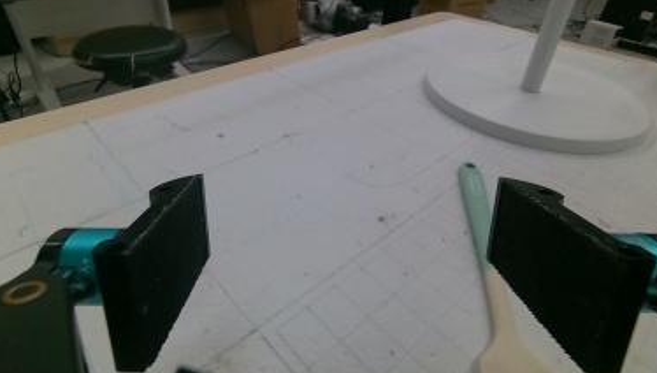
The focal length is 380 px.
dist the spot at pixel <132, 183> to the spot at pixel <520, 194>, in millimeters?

246 mm

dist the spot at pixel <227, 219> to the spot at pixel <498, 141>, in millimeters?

237 mm

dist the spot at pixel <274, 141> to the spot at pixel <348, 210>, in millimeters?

99 mm

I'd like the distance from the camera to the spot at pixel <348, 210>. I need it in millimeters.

252 mm

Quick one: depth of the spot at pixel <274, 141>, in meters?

0.313 m

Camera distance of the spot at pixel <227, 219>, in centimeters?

23.8 cm

